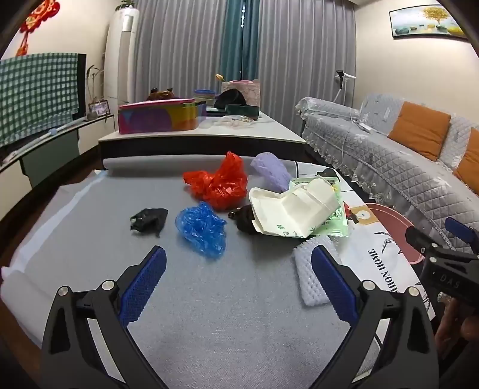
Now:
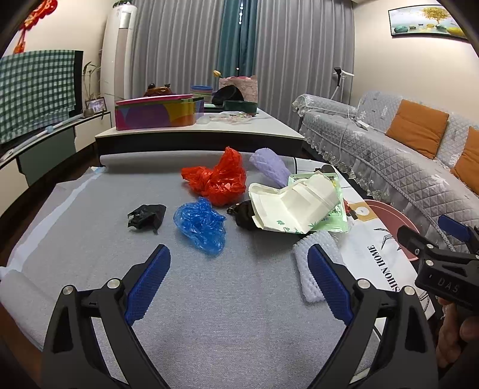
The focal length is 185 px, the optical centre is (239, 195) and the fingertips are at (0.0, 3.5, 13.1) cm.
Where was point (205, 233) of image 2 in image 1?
[206, 237]
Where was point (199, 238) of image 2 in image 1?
[200, 241]
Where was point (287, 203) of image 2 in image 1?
[288, 207]
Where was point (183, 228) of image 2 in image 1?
[185, 232]
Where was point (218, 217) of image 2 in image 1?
[219, 221]
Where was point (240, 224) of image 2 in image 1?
[241, 228]
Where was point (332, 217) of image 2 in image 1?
[332, 221]
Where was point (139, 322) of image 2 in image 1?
[137, 323]
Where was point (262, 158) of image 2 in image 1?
[263, 162]
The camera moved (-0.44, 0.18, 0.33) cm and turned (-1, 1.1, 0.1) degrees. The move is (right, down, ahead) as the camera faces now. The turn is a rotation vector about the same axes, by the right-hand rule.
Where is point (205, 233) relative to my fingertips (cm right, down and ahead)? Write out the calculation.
In image 1: (206, 237)
Lens distortion: small
With the camera's turn undone = (206, 237) rotated by (1, -1.1, -0.1) degrees = (203, 234)
Parallax in x = 203 − 205 = -2 px, too small to triangulate
Depth ≈ 23.5 cm
Right of the camera ≈ -4.5 cm
Down from the camera ≈ 5.0 cm
From the fingertips = (right, down, depth) − fingertips = (-4.5, 5.0, 23.5) − (0.0, 3.5, 13.1) = (-4.5, 1.5, 10.4) cm
Between the fingers? no
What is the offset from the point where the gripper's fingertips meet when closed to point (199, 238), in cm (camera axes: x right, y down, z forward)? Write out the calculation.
In image 1: (200, 241)
Lens distortion: small
With the camera's turn undone = (200, 241) rotated by (1, -1.1, -0.1) degrees = (197, 238)
Parallax in x = 197 − 199 = -2 px, too small to triangulate
Depth ≈ 23.2 cm
Right of the camera ≈ -5.2 cm
Down from the camera ≈ 5.6 cm
From the fingertips = (right, down, depth) − fingertips = (-5.2, 5.6, 23.2) − (0.0, 3.5, 13.1) = (-5.2, 2.1, 10.1) cm
Between the fingers? no
